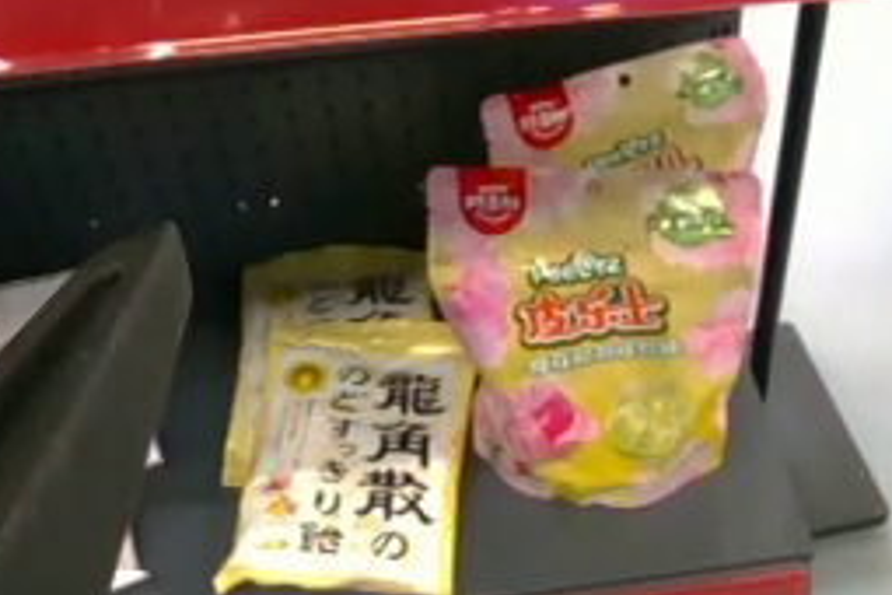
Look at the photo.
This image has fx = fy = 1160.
The yellow sachet at x=369, y=379 appears at a camera distance of 728 mm.
The width of the yellow sachet at x=369, y=379 is 123 mm.
